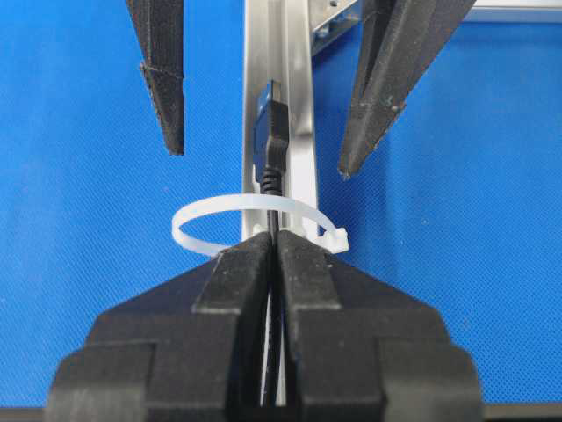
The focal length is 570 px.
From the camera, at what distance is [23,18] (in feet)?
0.965

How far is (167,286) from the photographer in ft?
0.360

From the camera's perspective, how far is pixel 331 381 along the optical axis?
0.078 meters

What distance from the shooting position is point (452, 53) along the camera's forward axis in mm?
280

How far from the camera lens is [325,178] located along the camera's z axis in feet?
0.828

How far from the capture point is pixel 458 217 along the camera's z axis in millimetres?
246

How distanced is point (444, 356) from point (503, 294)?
0.167 m

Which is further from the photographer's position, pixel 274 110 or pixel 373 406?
pixel 274 110

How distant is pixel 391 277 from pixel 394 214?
0.095 ft

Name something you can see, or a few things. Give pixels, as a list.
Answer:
- plug [268,122]

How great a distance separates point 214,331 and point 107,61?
22.7cm

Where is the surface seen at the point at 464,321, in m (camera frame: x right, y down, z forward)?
(0.074, 0.040, 0.226)

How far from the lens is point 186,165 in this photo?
0.839 feet

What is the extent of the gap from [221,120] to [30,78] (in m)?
0.097

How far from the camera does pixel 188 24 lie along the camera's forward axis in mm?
294

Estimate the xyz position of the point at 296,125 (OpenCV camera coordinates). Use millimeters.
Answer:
(8, -38, 231)

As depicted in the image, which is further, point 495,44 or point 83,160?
point 495,44

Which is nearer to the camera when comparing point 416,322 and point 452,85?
point 416,322
